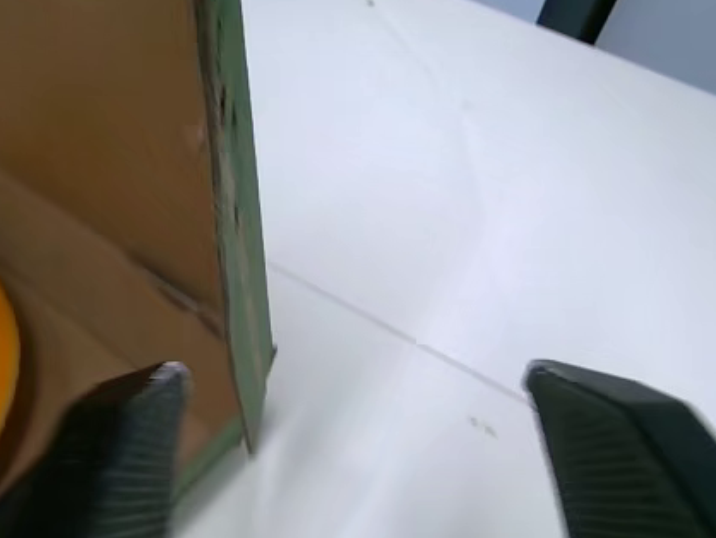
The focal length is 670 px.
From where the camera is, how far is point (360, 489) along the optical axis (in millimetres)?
237

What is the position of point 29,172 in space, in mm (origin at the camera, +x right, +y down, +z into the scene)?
(-108, -32, 214)

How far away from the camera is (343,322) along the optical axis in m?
0.299

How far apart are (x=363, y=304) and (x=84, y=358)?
0.418 feet

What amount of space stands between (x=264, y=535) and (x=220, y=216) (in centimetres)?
14.0

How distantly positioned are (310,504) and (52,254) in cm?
12.9

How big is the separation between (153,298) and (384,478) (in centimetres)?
10.7

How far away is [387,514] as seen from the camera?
0.232m

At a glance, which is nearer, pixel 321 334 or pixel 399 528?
pixel 399 528

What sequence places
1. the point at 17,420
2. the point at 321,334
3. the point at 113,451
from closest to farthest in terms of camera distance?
1. the point at 113,451
2. the point at 17,420
3. the point at 321,334

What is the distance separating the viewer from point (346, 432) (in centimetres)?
25.4

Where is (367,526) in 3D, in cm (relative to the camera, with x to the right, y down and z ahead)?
(0.3, 9.0, 22.7)

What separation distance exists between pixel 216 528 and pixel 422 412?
9.6 centimetres

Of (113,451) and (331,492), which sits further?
(331,492)

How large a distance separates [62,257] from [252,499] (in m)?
0.109

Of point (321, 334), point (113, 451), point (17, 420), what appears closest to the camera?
point (113, 451)

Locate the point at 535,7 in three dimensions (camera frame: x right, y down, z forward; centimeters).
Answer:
(20.8, -30.9, 83.2)

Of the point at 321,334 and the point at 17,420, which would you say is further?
the point at 321,334

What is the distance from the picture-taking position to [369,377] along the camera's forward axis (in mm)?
278

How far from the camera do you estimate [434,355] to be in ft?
0.973

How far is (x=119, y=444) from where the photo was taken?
0.233ft

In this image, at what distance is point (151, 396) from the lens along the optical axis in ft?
0.279

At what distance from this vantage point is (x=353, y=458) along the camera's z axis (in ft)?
0.808
